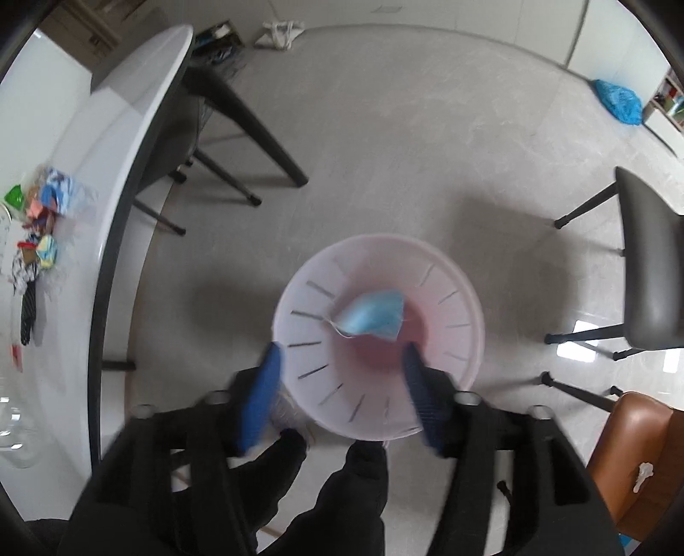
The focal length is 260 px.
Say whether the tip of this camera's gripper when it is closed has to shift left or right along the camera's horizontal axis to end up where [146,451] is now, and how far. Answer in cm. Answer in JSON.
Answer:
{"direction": "left", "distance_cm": 5.9}

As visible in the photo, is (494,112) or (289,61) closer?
(494,112)

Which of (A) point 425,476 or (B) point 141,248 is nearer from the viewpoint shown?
(A) point 425,476

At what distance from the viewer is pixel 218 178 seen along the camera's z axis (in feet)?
3.499

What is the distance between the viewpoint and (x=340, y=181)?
3.051 feet

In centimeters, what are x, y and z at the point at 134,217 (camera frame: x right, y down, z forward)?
(-104.6, -32.5, 100.3)

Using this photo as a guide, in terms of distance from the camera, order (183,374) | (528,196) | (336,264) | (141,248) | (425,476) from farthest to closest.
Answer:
1. (141,248)
2. (183,374)
3. (528,196)
4. (425,476)
5. (336,264)

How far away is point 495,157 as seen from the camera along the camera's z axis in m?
0.827

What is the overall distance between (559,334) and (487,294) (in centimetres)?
32.9

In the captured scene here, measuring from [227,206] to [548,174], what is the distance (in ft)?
4.448

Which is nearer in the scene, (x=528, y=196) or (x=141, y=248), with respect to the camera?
(x=528, y=196)

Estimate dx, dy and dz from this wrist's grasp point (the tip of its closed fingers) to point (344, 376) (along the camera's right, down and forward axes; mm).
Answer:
(2, 127, 313)

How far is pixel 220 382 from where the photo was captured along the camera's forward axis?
885 millimetres

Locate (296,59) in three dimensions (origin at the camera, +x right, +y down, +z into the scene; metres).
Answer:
(-0.278, -1.352, 1.163)

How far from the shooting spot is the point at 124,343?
1007mm

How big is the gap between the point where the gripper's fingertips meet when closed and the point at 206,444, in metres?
0.083

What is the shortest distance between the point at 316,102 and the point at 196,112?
0.680 m

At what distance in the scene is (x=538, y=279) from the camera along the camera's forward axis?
2.386 feet

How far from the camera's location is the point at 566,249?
71.5cm

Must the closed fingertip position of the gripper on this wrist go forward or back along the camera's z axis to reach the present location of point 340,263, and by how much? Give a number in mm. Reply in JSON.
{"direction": "forward", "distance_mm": 237}

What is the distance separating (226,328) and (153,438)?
0.949m

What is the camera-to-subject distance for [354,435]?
0.279 metres

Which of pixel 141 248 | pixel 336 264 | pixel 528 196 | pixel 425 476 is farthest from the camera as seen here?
pixel 141 248

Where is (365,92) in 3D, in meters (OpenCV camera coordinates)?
(0.109, -0.880, 0.997)

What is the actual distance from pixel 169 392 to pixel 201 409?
1.210m

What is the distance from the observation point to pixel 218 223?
101.2 cm

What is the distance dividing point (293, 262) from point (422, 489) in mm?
936
